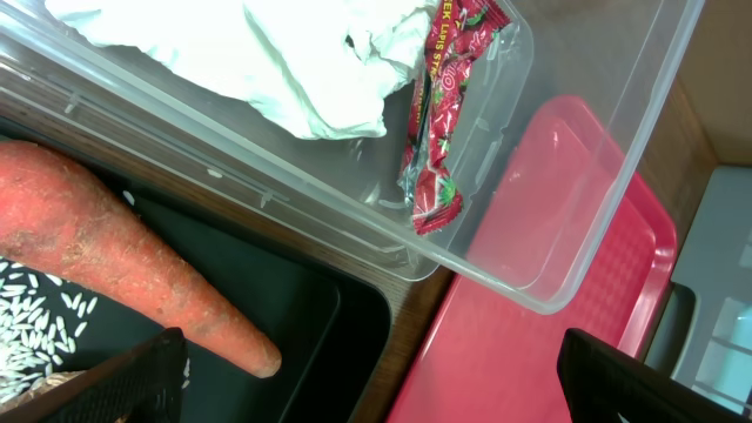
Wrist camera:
How far are the gripper fingertips from the carrot at column 131, row 282?
a) 0.052 metres
b) 0.101 metres
Answer:
b
Can you see if the red tray at column 498, row 342 is left of the fingertips?
a) Yes
b) No
Answer:
b
Along the approach direction, how far must the gripper still advance to reach the red tray at column 498, row 342?
a) 0.156 metres
b) 0.269 metres
c) 0.091 metres
Answer:
a
